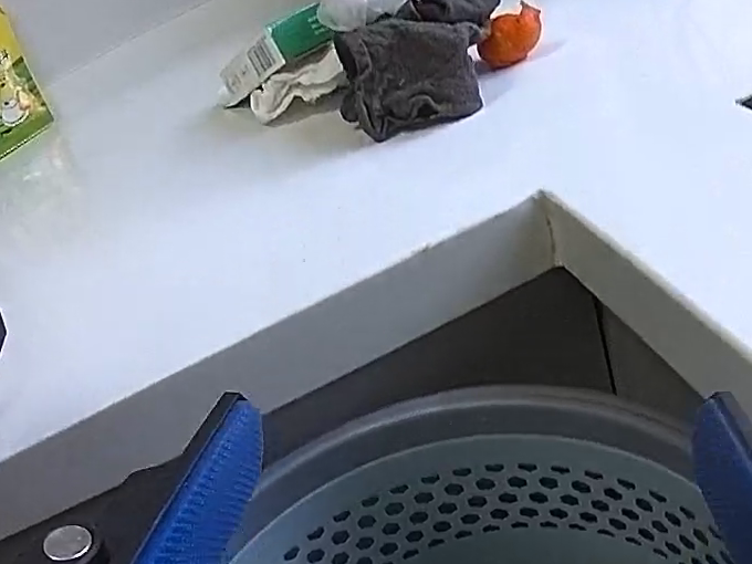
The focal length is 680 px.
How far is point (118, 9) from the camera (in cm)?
65.5
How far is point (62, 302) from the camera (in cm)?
29.7
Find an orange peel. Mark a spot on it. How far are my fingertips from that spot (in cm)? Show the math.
Where the fingertips would meet: at (483, 431), depth ≈ 12.9 cm
Orange peel: at (508, 35), depth ≈ 35.4 cm
Ahead = object depth - fingertip depth = 35.4 - 12.9 = 22.5 cm
Right of the fingertips ≈ 1.5 cm
Down from the fingertips ≈ -14.8 cm
Distance = sqrt(ahead^2 + right^2 + down^2) = sqrt(22.5^2 + 1.5^2 + (-14.8)^2) = 27.0 cm
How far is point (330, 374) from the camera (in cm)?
25.7
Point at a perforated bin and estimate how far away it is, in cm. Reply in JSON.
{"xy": [364, 552], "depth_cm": 29.7}
